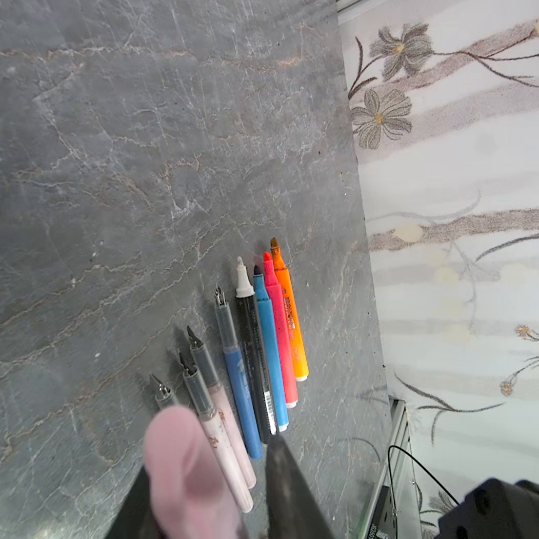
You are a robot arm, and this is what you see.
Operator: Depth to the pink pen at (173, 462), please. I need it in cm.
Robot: 8.0
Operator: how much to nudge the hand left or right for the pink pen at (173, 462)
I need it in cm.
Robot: 1.1 to the left
